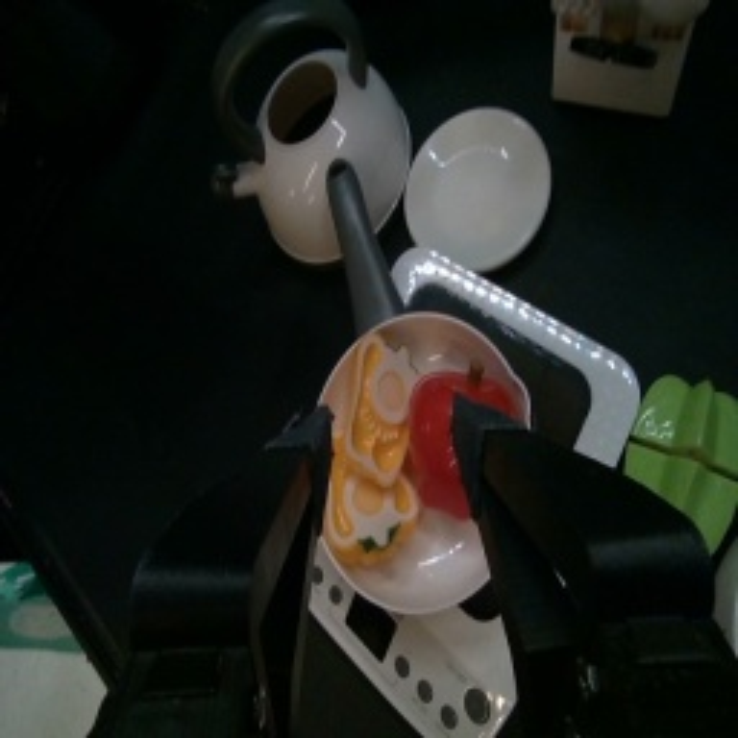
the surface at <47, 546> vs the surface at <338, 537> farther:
surface at <47, 546>
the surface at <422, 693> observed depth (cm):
23.6
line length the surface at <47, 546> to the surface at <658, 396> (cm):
45.0
